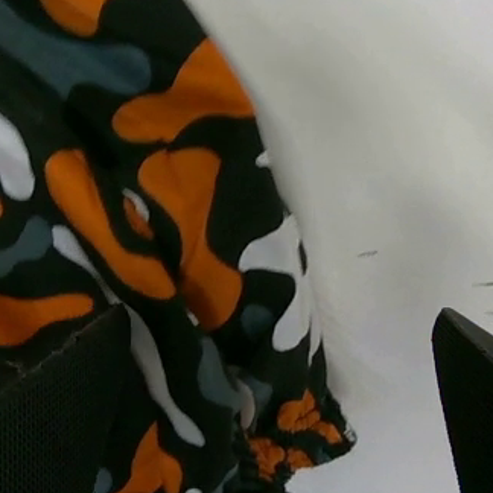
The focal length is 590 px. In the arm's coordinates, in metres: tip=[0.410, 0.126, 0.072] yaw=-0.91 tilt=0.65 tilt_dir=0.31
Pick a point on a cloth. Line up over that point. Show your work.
Cloth: pixel (34, 152)
Going straight down, the gripper lands at: (259, 295)
Error right in the picture ≈ -0.056 m
Error up in the picture ≈ 0.042 m
Picture right, in the arm's axes = (cos(yaw), sin(yaw)) = (cos(-0.91), sin(-0.91)) = (0.614, -0.790)
Picture up, in the arm's axes = (-sin(yaw), cos(yaw)) = (0.790, 0.614)
Move = error right × picture right + error up × picture up = -0.056 × (0.614, -0.790) + 0.042 × (0.790, 0.614) = (-0.001, 0.070) m
Goal = tip + move = (0.410, 0.126) + (-0.001, 0.070) = (0.409, 0.196) m
Length of the move = √((-0.001)² + 0.070²) = 0.070 m
Already lined up (within 0.02 m)? 0.070 ≥ 0.02, so no
